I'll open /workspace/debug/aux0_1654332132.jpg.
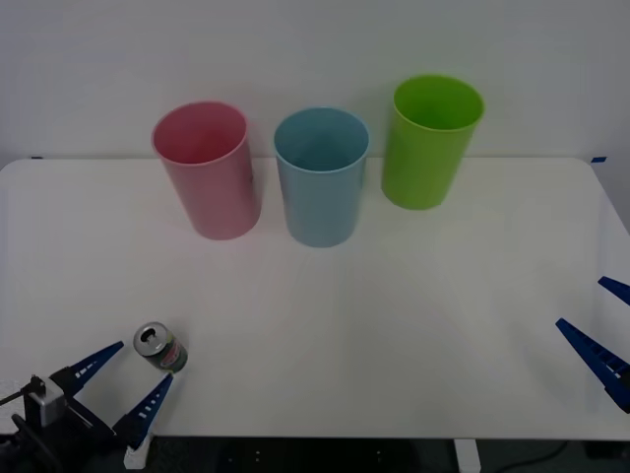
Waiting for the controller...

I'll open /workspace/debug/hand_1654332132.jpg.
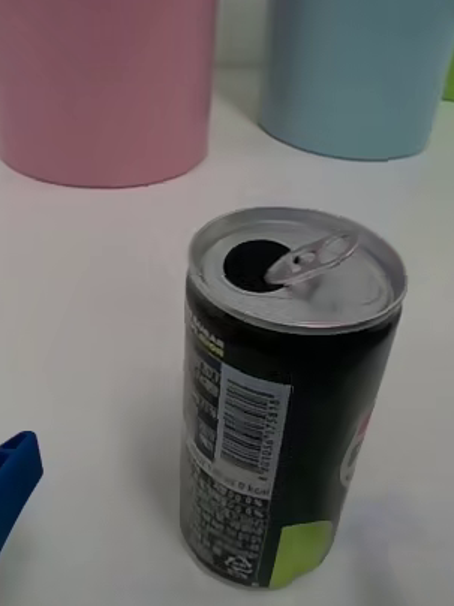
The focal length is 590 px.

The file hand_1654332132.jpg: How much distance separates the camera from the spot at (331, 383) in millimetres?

about 129 mm

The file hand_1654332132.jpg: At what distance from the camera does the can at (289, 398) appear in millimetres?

about 131 mm

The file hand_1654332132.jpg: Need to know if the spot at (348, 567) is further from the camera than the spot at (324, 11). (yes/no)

no

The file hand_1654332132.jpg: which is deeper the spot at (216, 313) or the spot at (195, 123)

the spot at (195, 123)

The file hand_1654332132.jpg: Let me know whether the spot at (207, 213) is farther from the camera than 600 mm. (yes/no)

no

